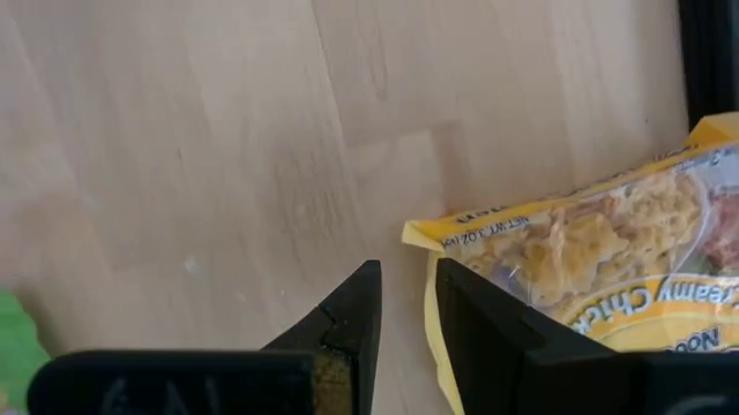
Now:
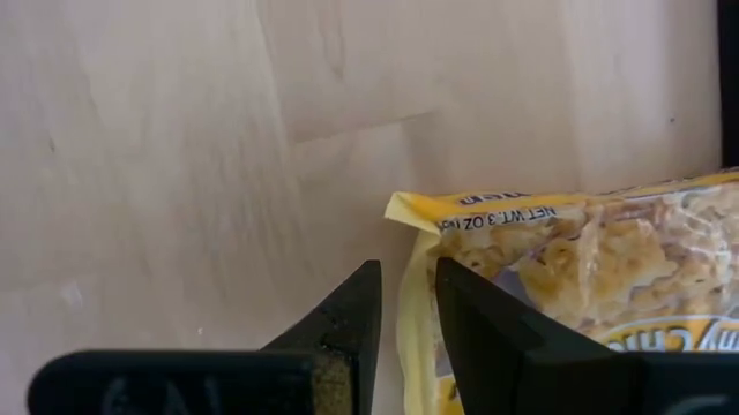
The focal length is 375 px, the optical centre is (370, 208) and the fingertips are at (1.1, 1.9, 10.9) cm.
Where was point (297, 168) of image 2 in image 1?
[353, 169]
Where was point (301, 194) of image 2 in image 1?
[357, 188]
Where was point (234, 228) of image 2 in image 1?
[308, 214]
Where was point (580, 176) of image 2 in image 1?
[572, 168]
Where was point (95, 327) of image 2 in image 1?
[203, 290]
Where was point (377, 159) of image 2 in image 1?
[412, 161]
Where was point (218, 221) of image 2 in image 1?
[296, 209]
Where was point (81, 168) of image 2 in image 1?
[197, 170]
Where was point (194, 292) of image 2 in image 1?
[278, 263]
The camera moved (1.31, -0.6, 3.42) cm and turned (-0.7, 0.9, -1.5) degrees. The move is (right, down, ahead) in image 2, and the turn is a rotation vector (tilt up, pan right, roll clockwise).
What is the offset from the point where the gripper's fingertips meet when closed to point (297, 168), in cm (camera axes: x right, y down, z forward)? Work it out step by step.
Same point in image 1: (353, 169)
Lens distortion: small
Without the rotation = (353, 169) rotated by (0.7, -0.9, 1.5) degrees = (348, 164)
Shift in x = 348 - 297 = 51 px
Pixels from centre = 348 - 370 = -22 px
Depth = (focal length * move right - pixels from centre * move ahead) / shift = (375 * 1.31 - (-22) * 3.42) / 51 = (491.25 - (-75.24)) / 51 = 566.49 / 51 = 11.1 cm
Right of the camera = (x - centre x) * depth / focal length = (297 - 370) * 11.1 / 375 = -2.2 cm
Down from the camera = (y - centre y) * depth / focal length = (168 - 208) * 11.1 / 375 = -1.2 cm
Offset = (right, down, depth) - fingertips = (-2.2, -1.2, 11.1) - (1.1, 1.9, 10.9) = (-3.3, -3.1, 0.2) cm
Would closing now pinch that exact spot? no
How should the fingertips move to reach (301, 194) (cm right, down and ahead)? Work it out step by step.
Same point in image 1: (357, 188)
Lens distortion: small
Without the rotation = (357, 188) rotated by (0.7, -0.9, 1.5) degrees = (352, 183)
Shift in x = 352 - 301 = 51 px
Pixels from centre = 352 - 370 = -18 px
Depth = (focal length * move right - pixels from centre * move ahead) / shift = (375 * 1.31 - (-18) * 3.42) / 51 = (491.25 - (-61.56)) / 51 = 552.81 / 51 = 10.8 cm
Right of the camera = (x - centre x) * depth / focal length = (301 - 370) * 10.8 / 375 = -2.0 cm
Down from the camera = (y - centre y) * depth / focal length = (194 - 208) * 10.8 / 375 = -0.4 cm
Offset = (right, down, depth) - fingertips = (-2.0, -0.4, 10.8) - (1.1, 1.9, 10.9) = (-3.1, -2.3, -0.1) cm
Would closing now pinch that exact spot? no
